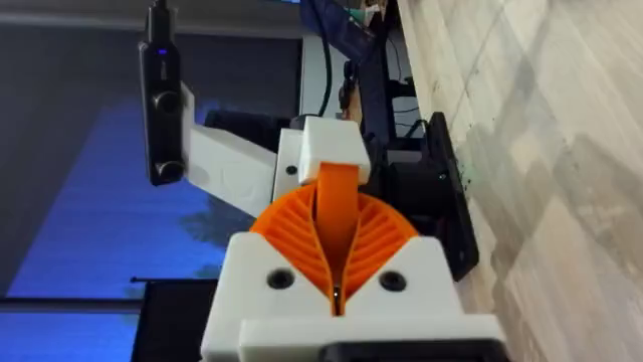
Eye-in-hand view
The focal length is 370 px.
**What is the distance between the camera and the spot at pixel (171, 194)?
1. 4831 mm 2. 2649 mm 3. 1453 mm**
2.

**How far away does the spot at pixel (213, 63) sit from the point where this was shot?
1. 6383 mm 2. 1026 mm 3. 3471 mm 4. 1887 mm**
3.

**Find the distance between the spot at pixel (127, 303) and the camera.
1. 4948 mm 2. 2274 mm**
2.

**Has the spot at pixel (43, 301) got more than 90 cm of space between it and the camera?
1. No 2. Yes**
2.

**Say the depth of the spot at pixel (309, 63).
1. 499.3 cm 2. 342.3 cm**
2.

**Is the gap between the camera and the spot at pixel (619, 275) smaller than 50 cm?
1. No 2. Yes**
2.

